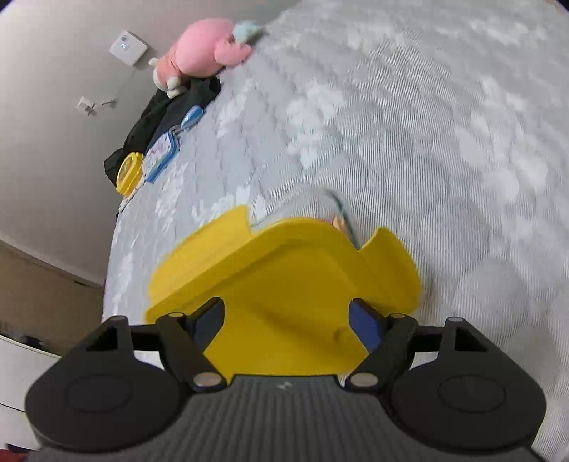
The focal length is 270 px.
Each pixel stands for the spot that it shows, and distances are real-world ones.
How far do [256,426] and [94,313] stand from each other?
2.363m

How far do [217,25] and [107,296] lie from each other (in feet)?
3.149

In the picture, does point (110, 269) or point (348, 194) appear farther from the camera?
point (110, 269)

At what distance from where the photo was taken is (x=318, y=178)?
12.89 inches

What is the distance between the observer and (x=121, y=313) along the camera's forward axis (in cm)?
52.1

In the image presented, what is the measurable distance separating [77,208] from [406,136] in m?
1.870

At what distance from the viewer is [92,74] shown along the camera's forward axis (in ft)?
2.794

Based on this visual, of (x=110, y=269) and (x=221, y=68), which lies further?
(x=221, y=68)

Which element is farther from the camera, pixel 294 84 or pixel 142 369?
pixel 294 84

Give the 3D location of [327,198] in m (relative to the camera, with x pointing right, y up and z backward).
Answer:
(0.049, 0.038, -0.307)

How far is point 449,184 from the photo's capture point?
22.2cm

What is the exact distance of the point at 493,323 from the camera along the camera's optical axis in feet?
0.497

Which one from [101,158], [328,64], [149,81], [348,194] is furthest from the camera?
[101,158]

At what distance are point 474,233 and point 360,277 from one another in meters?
0.143

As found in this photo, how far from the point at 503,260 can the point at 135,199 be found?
2.967 feet

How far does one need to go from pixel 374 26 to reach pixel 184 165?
54.5 centimetres

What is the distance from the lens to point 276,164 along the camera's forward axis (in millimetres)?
391

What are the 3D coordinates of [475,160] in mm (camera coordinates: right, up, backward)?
(191, 73, -210)

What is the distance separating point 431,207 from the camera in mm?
225

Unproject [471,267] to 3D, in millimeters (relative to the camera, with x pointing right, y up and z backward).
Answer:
(157, -29, -182)

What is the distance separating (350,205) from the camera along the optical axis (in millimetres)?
283

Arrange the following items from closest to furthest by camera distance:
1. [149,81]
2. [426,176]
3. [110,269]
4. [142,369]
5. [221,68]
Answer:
[142,369] → [426,176] → [110,269] → [221,68] → [149,81]

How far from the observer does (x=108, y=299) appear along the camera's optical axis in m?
0.608
